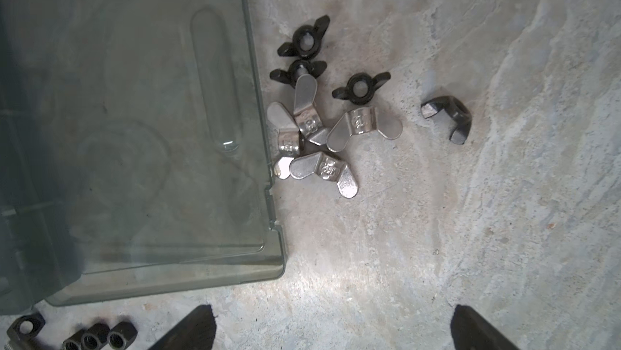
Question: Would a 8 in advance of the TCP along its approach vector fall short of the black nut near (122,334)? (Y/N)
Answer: N

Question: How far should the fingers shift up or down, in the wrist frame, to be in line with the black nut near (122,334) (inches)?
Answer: down by 5.7

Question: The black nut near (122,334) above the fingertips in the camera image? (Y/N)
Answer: N

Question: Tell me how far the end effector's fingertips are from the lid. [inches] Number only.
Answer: 8.5

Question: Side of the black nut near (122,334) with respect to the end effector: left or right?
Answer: left

